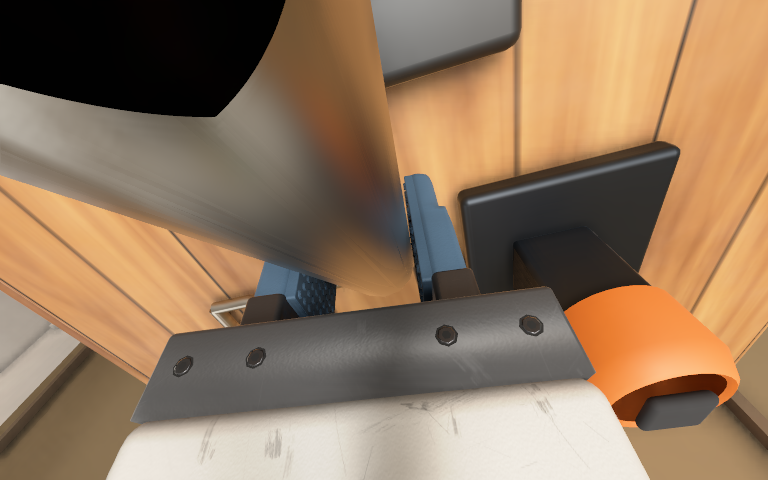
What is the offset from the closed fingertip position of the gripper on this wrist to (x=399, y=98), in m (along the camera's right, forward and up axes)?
(0.017, 0.043, 0.076)

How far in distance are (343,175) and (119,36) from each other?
0.116 feet

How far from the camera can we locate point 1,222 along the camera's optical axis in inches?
8.66

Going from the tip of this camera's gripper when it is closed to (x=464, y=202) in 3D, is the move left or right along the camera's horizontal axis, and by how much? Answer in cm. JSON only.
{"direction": "right", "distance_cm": 6.3}

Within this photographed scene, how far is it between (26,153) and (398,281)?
109 millimetres

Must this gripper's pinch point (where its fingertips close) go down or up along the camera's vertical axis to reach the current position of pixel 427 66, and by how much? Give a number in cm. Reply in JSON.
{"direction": "up", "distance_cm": 7.7}

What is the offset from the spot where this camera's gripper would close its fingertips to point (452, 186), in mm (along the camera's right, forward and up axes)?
(58, 78, 28)

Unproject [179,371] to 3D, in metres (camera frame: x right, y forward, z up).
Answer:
(-0.047, 0.065, -0.030)

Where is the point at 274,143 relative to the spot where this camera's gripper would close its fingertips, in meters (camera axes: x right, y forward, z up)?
(-0.001, -0.110, -0.004)

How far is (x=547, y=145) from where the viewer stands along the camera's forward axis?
0.192 m

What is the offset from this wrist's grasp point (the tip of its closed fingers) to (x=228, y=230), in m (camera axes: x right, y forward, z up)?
(-0.008, -0.103, -0.010)

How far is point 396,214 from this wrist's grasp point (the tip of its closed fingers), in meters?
0.072

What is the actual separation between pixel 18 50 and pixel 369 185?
1.47 inches

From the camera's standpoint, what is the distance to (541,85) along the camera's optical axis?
0.171m

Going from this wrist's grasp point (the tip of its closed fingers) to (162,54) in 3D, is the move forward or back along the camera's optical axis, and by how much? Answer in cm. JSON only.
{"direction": "back", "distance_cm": 9.0}

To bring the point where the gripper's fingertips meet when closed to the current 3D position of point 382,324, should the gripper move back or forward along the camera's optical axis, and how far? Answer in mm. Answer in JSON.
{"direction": "back", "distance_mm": 66}

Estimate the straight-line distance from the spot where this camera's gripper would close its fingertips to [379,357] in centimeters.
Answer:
7.9

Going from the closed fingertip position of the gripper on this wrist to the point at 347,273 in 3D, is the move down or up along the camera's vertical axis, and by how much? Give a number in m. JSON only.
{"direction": "down", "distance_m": 0.019}

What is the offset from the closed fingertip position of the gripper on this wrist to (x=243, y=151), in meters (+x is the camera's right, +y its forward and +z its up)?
(-0.002, -0.111, -0.005)

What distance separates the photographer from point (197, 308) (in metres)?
0.283
